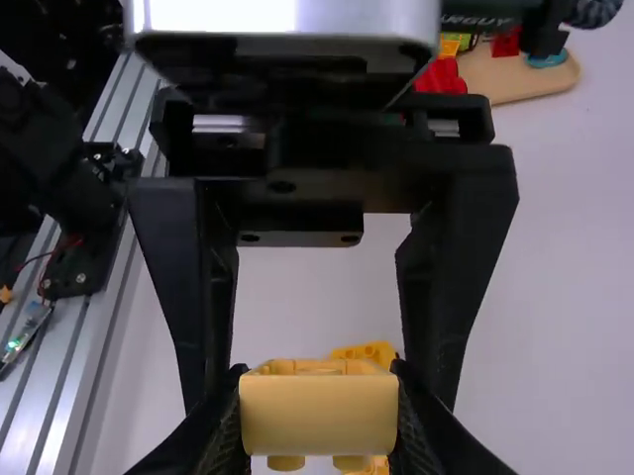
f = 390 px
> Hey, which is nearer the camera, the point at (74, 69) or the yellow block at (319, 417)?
yellow block at (319, 417)
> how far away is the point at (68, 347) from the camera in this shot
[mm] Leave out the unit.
367
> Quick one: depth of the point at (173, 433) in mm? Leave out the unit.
62
